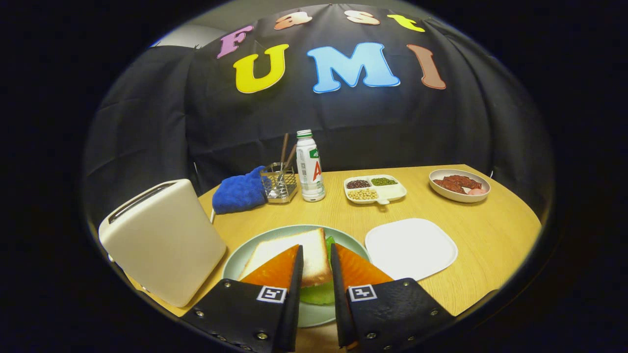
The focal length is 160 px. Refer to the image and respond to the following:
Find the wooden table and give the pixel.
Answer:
[490, 230]

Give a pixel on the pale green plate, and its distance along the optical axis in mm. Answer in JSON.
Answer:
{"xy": [246, 255], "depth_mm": 218}

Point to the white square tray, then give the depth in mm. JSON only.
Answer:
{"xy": [411, 247], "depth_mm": 210}

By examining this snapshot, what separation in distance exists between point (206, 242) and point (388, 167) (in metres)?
0.667

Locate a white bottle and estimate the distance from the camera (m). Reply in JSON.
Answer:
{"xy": [309, 166], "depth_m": 0.389}

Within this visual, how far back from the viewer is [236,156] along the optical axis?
737 mm

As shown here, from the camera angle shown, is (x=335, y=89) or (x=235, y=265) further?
(x=335, y=89)

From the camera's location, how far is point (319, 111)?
1.910 ft

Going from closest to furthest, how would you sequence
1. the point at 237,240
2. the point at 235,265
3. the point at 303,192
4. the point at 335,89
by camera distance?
the point at 235,265 → the point at 237,240 → the point at 303,192 → the point at 335,89

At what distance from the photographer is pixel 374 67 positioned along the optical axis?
450 millimetres

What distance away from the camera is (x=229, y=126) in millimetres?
677

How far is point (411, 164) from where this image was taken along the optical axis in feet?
1.991

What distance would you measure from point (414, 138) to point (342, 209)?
0.476 metres

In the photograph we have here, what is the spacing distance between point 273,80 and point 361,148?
0.529 metres

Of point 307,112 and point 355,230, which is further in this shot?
point 307,112

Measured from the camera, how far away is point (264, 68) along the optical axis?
0.532 m

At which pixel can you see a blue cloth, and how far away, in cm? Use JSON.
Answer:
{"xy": [239, 193], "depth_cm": 40.9}

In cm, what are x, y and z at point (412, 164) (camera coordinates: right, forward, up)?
(40.2, 60.6, 9.1)

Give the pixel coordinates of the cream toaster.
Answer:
(164,240)

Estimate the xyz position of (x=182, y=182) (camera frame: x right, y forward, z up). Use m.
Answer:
(-0.191, 0.165, 0.001)

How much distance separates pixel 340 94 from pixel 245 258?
0.659 meters

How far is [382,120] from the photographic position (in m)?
0.549

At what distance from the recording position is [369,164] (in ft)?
2.089
